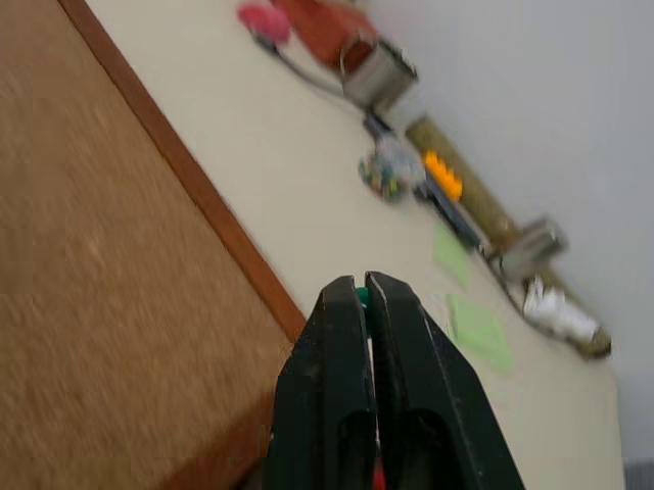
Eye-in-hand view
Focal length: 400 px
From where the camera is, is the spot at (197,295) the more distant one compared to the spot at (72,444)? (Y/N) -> Y
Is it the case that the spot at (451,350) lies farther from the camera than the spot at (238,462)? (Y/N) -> N
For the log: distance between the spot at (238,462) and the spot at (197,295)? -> 7.6 cm
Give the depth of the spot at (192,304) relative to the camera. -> 18.9 cm
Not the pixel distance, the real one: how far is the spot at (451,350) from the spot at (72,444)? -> 12.9 cm
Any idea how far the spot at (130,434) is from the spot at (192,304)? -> 6.2 cm
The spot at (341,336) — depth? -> 7.1 cm
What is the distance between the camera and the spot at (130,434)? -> 14.2 cm
